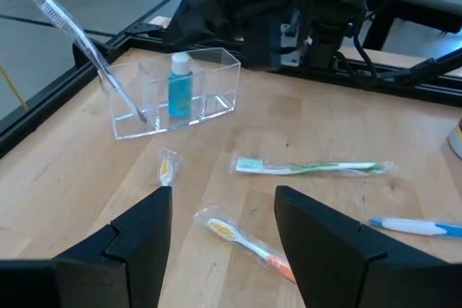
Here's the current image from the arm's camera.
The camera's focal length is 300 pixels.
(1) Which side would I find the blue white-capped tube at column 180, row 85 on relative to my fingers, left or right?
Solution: Left.
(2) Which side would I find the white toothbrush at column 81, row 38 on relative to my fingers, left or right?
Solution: Left.
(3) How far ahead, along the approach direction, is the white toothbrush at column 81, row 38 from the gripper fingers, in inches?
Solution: Roughly 11 in.
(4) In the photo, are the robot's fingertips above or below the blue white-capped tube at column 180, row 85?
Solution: Below.
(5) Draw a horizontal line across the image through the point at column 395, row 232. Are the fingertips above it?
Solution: Yes.
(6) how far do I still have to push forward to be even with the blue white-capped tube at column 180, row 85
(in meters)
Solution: Roughly 0.30 m.
